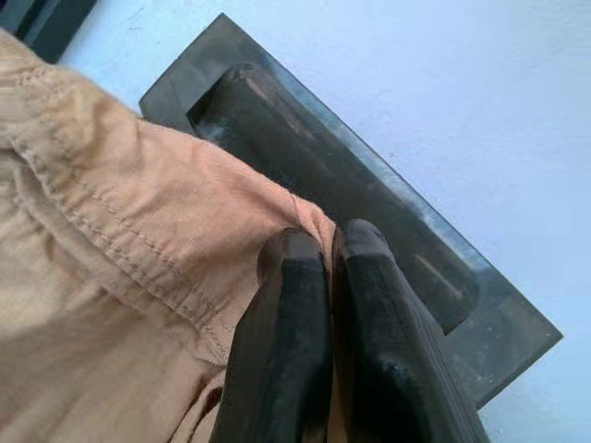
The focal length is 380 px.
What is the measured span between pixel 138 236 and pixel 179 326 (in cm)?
2.8

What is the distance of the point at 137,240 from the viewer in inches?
3.44

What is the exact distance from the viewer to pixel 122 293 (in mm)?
93

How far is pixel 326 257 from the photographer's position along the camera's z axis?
0.290 feet

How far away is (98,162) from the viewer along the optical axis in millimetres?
83

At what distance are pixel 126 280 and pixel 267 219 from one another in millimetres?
37

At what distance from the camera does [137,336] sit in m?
0.101

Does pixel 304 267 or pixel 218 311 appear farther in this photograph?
pixel 218 311

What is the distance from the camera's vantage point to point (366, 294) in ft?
0.214

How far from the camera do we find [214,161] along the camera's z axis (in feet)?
0.299

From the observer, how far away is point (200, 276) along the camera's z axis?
93 mm

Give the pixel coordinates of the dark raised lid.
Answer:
(369,184)

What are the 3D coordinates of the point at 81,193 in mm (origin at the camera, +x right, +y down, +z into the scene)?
(-48, -5, 83)

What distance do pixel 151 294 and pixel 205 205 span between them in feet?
0.088

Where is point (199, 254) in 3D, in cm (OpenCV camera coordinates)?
(-2.4, 0.9, 9.1)

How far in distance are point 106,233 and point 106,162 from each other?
16 mm
